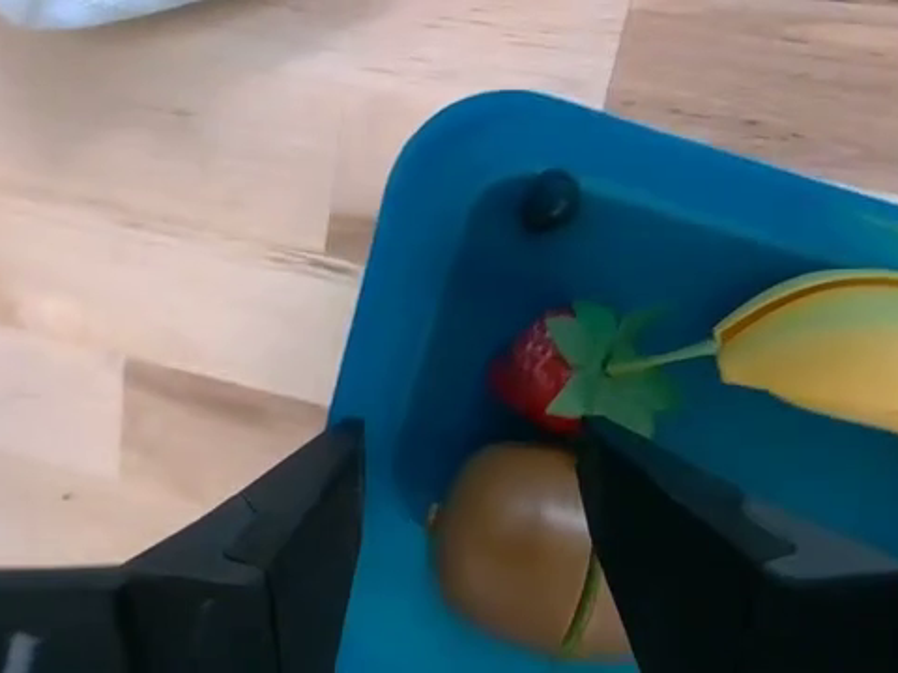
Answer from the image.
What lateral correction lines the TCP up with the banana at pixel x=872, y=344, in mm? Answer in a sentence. The sideways correction needed to align the end effector with the banana at pixel x=872, y=344 is 80 millimeters to the right.
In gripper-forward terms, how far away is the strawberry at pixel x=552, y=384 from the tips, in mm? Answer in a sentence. The axial distance from the jaws to the strawberry at pixel x=552, y=384 is 27 millimeters.
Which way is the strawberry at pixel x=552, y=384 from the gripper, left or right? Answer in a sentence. The strawberry at pixel x=552, y=384 is positioned to the gripper's right.
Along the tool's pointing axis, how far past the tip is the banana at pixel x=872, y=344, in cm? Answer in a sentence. Depth-wise, along the approach, the banana at pixel x=872, y=344 lies in front of the fingers by 1.7 centimeters.
